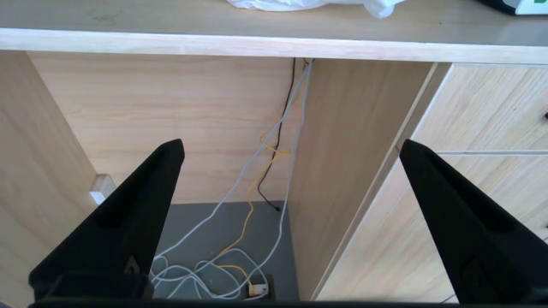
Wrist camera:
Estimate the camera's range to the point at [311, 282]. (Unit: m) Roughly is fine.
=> 0.84 metres
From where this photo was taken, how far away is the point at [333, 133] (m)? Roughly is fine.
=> 0.61 metres
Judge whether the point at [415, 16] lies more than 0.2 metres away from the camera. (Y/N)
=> Y
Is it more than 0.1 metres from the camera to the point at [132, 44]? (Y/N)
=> Y
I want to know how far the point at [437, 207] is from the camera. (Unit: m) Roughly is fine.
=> 0.10 metres
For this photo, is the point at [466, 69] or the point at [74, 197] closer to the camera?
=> The point at [466, 69]
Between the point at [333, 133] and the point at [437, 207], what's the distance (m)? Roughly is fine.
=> 0.52 metres
